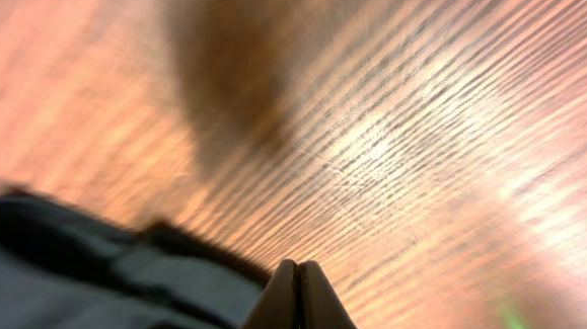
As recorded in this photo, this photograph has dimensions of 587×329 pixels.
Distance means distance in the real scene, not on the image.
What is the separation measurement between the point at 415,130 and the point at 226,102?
0.059 m

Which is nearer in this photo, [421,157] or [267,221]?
[421,157]

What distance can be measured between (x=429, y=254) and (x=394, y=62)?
0.089 metres

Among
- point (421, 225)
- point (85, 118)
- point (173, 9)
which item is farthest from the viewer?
point (421, 225)

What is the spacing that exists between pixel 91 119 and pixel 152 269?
7.7cm

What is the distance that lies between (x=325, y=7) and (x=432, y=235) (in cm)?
9.8

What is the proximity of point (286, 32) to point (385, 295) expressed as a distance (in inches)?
5.19

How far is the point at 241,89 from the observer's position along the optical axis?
0.095 m

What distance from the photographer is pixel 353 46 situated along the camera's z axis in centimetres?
8.6

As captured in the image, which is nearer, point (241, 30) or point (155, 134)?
point (241, 30)

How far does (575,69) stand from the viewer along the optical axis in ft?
0.291

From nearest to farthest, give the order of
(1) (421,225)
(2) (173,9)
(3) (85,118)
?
(2) (173,9), (3) (85,118), (1) (421,225)

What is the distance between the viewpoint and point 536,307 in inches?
6.49

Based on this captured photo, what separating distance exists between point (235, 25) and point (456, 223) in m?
0.108

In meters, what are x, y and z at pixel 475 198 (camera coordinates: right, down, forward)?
(0.067, 0.013, 0.120)

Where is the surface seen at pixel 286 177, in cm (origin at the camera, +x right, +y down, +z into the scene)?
(-0.2, 0.5, 11.5)

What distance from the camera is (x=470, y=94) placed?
3.71 inches

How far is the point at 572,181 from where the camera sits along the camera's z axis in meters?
0.114

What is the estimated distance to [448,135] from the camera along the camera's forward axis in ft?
0.338

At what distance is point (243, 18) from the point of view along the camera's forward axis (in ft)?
0.271

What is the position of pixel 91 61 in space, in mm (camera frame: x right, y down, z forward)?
(-56, -29, 90)

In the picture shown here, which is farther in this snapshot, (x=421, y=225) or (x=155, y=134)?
(x=421, y=225)

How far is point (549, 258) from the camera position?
141mm
